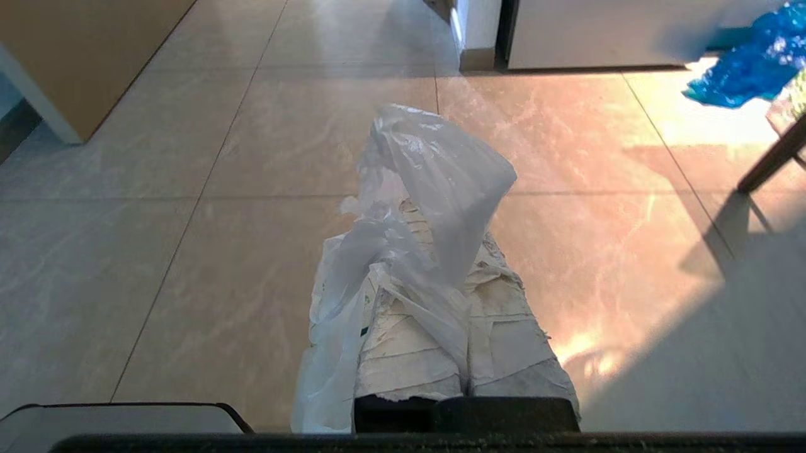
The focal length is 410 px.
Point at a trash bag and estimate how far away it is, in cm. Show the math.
Pixel: (754, 70)
Edges: (741, 44), (781, 87)
Apparent size = √((781 − 741)² + (87 − 44)²) = 59 px
Real size ≈ 18.2 cm
Distance from the camera = focal length × real size / apparent size = 410 × 18.2 / 59 = 126.5 cm
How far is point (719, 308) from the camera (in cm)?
78.3
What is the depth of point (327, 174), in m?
1.051
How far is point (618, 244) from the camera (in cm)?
88.5
